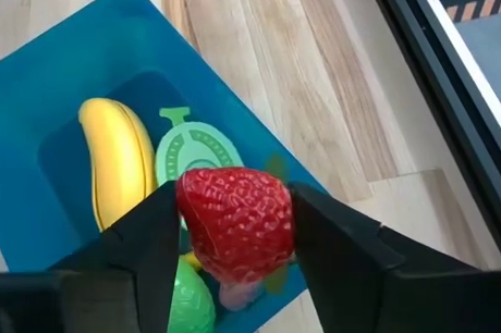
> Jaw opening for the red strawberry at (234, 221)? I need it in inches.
1.1 in
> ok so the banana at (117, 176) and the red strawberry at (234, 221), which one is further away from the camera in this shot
the banana
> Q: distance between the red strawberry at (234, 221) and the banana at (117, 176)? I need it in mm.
122 mm
